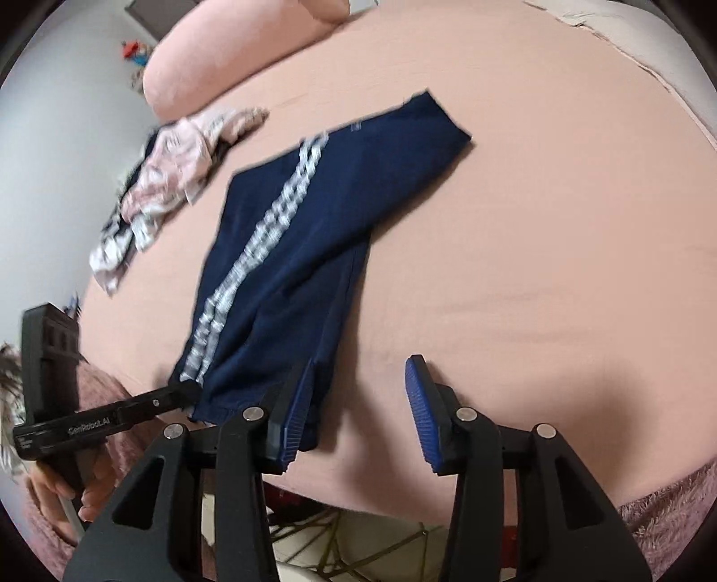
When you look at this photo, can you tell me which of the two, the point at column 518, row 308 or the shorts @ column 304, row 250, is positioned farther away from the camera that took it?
The more distant is the shorts @ column 304, row 250.
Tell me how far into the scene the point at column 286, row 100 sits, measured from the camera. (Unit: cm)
The point at column 286, row 100 sits about 39.0 centimeters away.
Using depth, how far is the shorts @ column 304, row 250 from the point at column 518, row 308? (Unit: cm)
Around 14.0 centimeters.
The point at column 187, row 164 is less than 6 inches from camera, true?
no
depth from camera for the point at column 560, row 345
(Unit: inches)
Maybe 4.7 inches.
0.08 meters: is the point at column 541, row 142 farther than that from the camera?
yes
